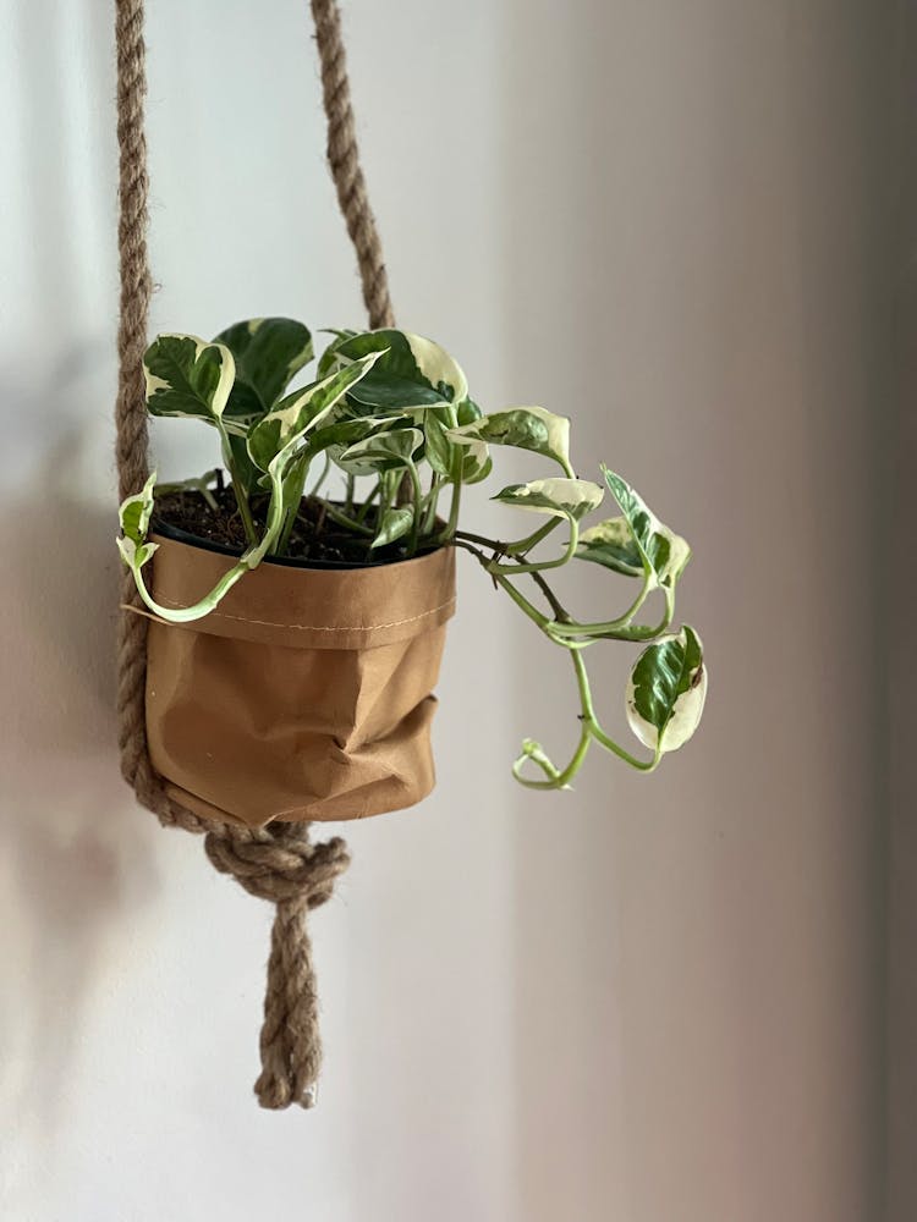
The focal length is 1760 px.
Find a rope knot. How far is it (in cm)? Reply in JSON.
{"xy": [290, 945], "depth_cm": 82.0}
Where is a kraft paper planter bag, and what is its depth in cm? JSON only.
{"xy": [296, 687], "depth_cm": 71.8}
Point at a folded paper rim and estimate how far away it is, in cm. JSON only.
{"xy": [307, 598], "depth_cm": 70.4}
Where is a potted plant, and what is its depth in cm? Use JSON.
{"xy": [363, 572], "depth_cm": 70.7}
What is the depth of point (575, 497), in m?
0.703
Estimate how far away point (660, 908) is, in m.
1.018
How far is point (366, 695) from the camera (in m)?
0.721
